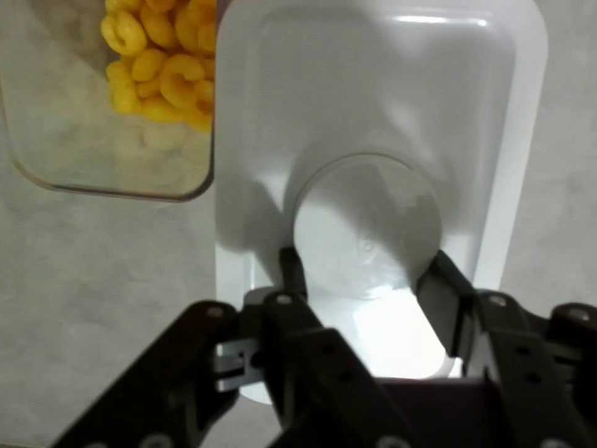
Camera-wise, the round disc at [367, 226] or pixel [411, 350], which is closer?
The round disc at [367, 226].
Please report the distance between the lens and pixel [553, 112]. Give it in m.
0.356m.
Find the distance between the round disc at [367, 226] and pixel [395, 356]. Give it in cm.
6.4cm.
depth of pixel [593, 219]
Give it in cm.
39.6cm.
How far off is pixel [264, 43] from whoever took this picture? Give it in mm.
147mm.
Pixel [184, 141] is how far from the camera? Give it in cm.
37.3cm.
